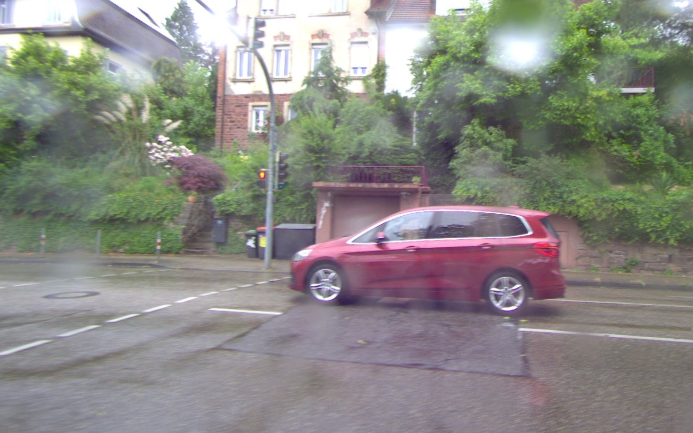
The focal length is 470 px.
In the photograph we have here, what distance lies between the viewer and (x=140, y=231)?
1796cm

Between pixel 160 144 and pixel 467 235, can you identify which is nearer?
pixel 467 235

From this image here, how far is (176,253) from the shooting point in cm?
1753

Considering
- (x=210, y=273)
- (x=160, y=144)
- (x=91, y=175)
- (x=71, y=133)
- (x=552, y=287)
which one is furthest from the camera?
(x=71, y=133)

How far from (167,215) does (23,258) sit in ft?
14.4

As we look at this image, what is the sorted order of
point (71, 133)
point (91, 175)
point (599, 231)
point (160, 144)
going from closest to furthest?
1. point (599, 231)
2. point (91, 175)
3. point (160, 144)
4. point (71, 133)

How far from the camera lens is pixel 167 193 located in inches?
711

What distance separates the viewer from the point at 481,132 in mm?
15058

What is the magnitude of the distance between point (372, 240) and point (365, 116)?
1183 cm

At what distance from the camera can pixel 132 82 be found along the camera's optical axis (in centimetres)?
2662

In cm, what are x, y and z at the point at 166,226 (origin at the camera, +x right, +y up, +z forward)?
(-648, -35, 1774)

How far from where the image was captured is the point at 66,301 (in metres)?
18.2

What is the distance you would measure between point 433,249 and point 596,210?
8551mm

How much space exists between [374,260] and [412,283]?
2.24 ft

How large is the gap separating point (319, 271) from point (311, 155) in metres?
8.91

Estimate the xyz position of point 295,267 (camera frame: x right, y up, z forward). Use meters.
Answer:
(-0.80, -0.78, 7.65)

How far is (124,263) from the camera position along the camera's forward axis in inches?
595

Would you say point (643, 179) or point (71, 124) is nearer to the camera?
point (643, 179)

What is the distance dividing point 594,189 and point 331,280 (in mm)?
9675

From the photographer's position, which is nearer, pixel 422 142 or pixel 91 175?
pixel 91 175

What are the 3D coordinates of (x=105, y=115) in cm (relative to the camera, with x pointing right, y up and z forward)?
(-1034, 421, 2121)

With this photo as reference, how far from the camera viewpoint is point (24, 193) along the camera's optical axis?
61.7 feet

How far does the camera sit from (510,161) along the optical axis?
46.2 ft
